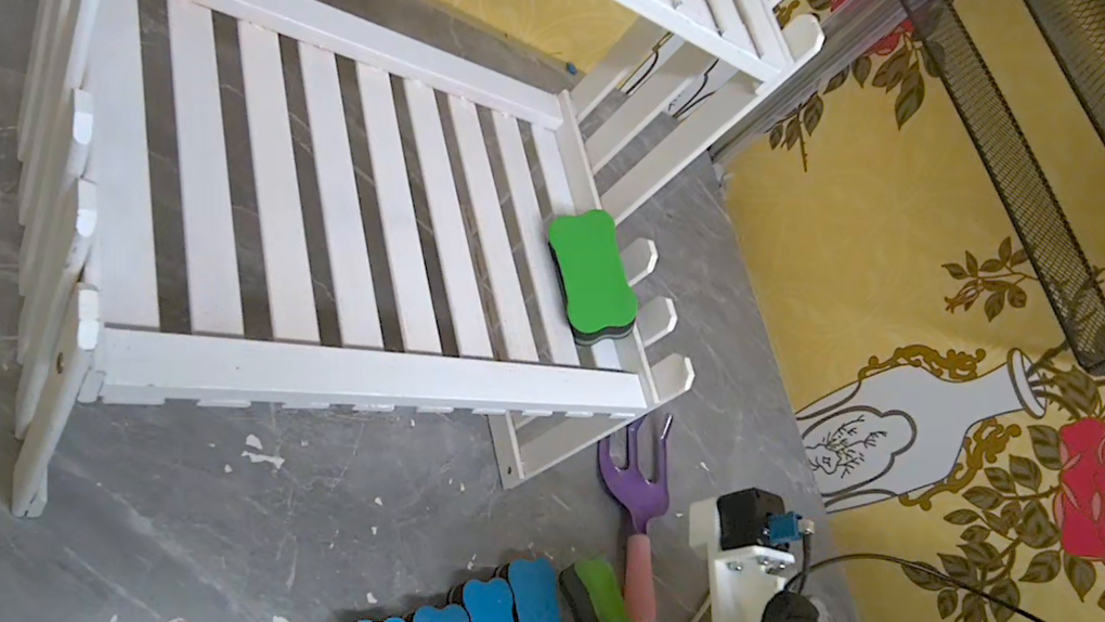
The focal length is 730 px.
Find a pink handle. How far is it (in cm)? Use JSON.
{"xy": [638, 585], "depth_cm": 53.6}
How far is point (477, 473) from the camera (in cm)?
50.6
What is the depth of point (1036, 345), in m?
0.692
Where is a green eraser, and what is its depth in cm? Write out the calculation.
Pixel: (602, 305)
Opposite edges: (578, 215), (608, 336)
Apparent span = √((608 − 578)² + (336 − 215)²) = 125 px
Actual span ≈ 7.2 cm
Distance = focal length × actual span / apparent span = 730 × 7.2 / 125 = 42.0 cm
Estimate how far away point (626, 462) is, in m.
0.602
